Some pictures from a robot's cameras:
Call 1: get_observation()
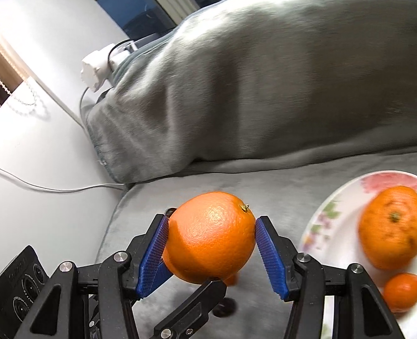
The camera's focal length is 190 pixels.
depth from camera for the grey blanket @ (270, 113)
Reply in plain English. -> About 19.5 cm from the camera.
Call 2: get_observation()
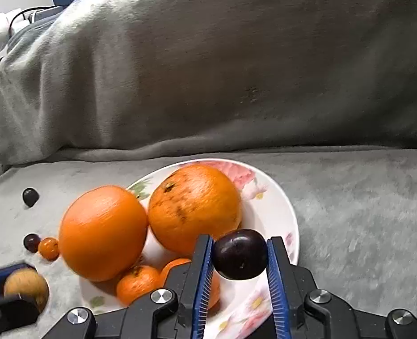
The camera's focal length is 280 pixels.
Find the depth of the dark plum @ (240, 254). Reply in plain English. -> Estimated at 11.1 cm.
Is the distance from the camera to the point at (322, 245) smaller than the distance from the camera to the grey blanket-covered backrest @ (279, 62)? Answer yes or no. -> Yes.
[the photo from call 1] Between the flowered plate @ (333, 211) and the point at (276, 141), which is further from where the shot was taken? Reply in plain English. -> The point at (276, 141), I'd say.
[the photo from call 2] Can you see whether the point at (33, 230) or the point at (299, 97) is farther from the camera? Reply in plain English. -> The point at (33, 230), it's more distant.
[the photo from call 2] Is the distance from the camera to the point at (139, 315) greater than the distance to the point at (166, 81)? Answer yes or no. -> No.
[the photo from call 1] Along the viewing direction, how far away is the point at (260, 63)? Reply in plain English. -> Roughly 15.6 cm from the viewpoint.
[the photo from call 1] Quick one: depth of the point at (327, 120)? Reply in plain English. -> 17.6 cm.
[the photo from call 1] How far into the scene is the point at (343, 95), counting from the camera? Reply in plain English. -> Approximately 14.3 cm.
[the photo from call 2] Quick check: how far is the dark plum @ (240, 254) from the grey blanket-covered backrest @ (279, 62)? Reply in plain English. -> The distance is about 18.2 cm.
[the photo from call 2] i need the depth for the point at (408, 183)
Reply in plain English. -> Estimated at 19.7 cm.
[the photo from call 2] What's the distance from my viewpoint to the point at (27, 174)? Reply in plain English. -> Maybe 42.8 cm.
